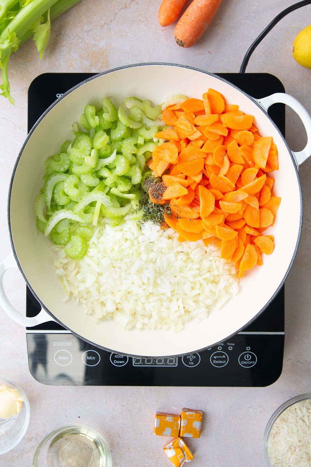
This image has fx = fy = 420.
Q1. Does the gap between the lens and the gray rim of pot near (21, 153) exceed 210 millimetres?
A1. Yes.

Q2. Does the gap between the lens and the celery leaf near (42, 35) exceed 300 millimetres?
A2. Yes.

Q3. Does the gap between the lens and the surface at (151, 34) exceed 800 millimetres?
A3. No.

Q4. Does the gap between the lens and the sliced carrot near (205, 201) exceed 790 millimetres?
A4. No.

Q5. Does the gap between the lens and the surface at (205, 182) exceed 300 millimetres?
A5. Yes.

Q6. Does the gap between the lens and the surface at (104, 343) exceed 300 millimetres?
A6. Yes.

